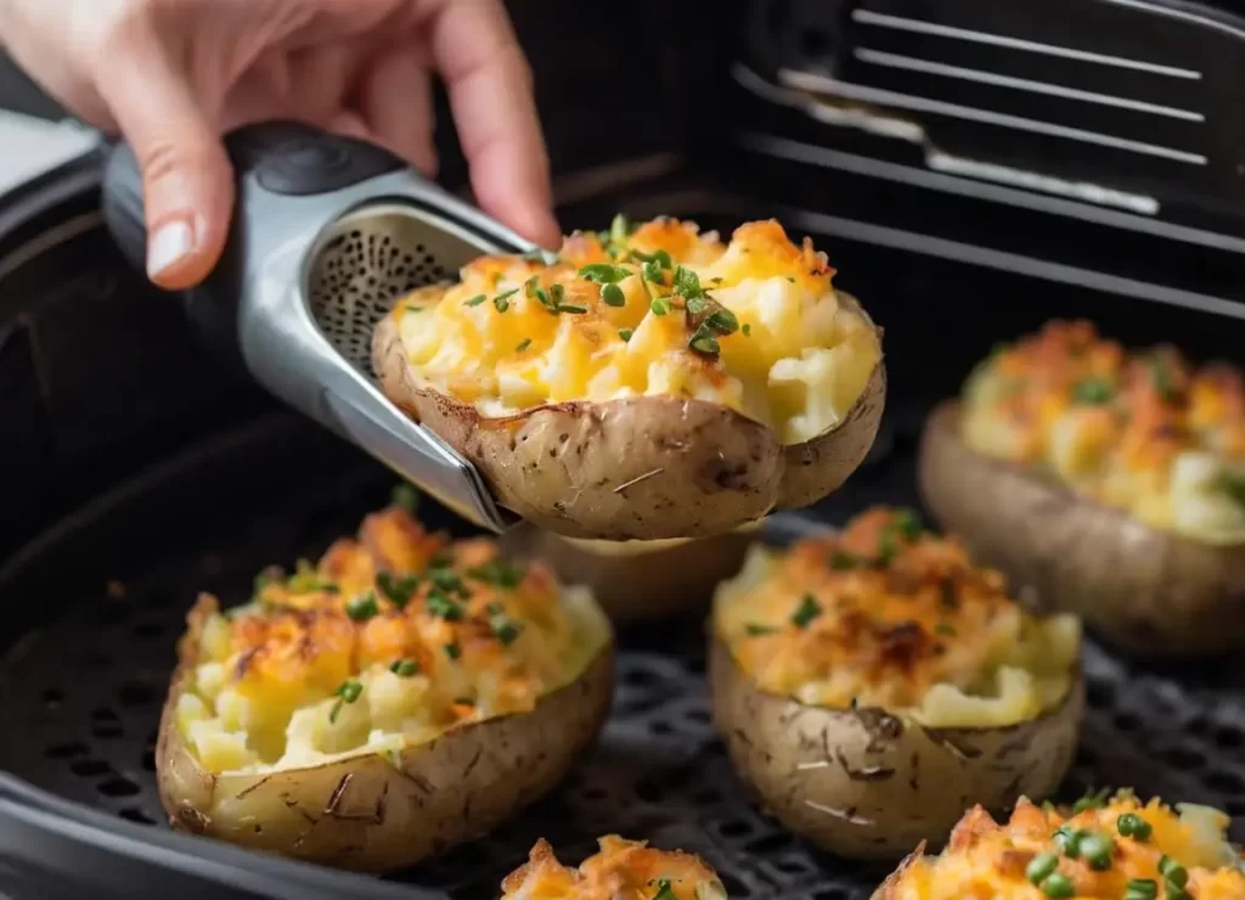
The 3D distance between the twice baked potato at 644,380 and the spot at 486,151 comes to 0.164 m.
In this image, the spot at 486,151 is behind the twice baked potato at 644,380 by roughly 0.146 m.
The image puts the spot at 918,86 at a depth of 0.661 m.
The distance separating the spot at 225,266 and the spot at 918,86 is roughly 0.192 m.
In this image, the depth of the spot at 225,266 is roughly 0.592 m.
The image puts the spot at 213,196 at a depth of 0.586 m.
